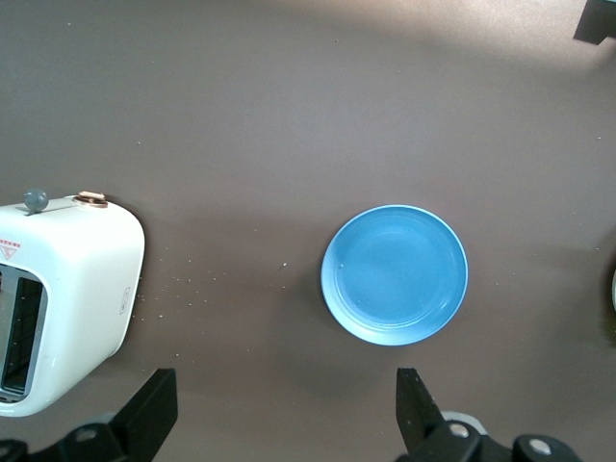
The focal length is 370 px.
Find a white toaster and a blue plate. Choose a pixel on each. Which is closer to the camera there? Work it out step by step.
White toaster: pixel (71, 255), depth: about 36.9 cm
Blue plate: pixel (395, 271), depth: about 52.7 cm
Comparison: 36.9 < 52.7
Answer: white toaster
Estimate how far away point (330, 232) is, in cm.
52.3
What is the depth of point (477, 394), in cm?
56.4
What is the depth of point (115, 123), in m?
0.499
